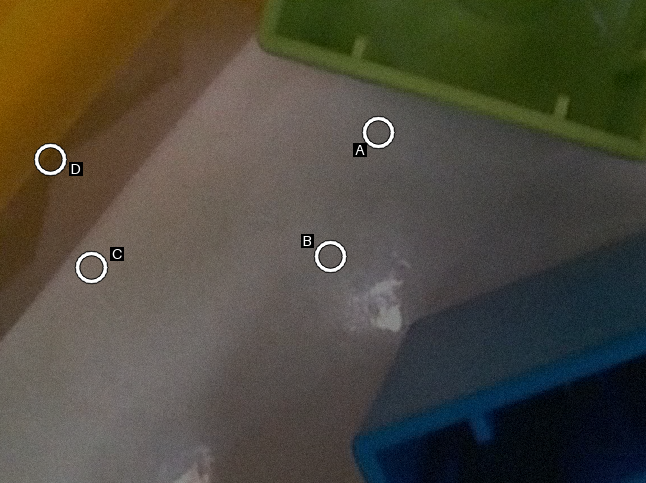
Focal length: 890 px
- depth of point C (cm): 10.1
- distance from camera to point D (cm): 10.1
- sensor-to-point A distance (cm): 9.4
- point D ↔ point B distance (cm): 3.1
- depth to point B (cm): 9.6
